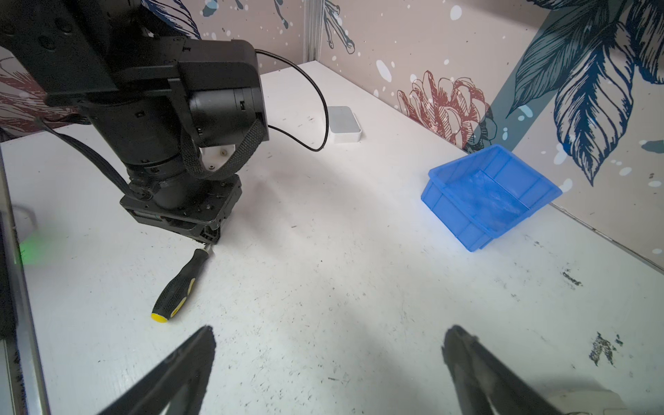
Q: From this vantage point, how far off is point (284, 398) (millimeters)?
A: 234 mm
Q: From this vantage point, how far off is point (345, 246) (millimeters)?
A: 348 mm
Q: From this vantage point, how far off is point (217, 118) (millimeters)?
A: 171 mm
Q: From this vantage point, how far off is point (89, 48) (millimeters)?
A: 119 mm
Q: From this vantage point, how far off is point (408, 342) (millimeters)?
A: 279 mm
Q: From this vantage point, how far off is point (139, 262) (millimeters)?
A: 299 mm
